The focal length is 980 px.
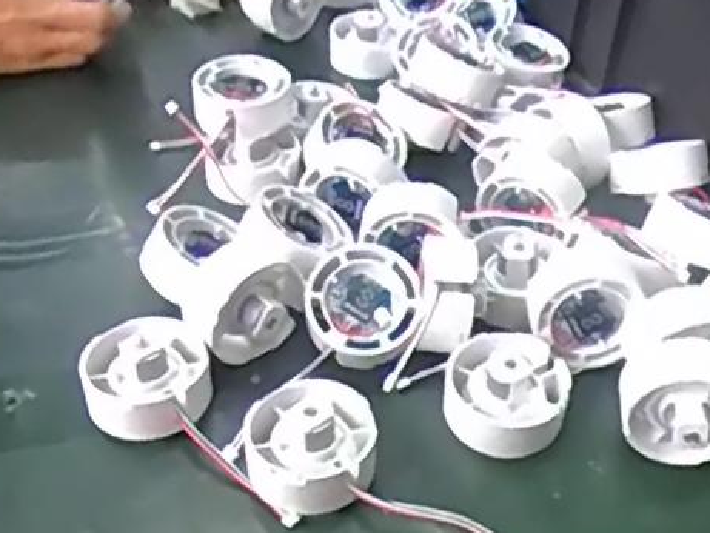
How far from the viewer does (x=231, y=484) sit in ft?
1.374

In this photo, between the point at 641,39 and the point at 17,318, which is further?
the point at 641,39

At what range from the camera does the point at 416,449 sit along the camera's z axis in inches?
17.32

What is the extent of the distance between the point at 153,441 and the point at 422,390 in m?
0.124

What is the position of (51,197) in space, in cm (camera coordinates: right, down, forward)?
(-18.1, -4.1, 59.4)

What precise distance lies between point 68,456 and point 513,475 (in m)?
0.194

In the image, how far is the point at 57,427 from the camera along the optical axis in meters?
0.439

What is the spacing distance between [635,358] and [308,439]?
15.9 centimetres

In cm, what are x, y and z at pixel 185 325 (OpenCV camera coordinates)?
(-7.9, 2.8, 46.1)

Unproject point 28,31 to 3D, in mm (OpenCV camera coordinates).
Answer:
(-214, -154, 653)

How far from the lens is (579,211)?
51.3 centimetres

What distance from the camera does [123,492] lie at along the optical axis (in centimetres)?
41.3

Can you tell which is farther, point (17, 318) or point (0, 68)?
point (0, 68)

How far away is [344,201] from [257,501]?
176 mm

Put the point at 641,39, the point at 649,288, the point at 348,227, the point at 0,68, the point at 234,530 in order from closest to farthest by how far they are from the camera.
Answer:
the point at 234,530 < the point at 649,288 < the point at 348,227 < the point at 641,39 < the point at 0,68

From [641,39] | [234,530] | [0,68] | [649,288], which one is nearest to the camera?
[234,530]

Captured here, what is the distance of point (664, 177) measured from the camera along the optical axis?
21.08 inches

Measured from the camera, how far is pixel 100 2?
0.679m

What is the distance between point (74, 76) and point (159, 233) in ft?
0.838

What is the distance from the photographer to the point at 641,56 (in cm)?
59.0

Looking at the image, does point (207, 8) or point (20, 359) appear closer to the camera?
point (20, 359)

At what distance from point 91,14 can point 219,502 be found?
1.296 ft

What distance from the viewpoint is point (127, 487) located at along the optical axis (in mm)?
415
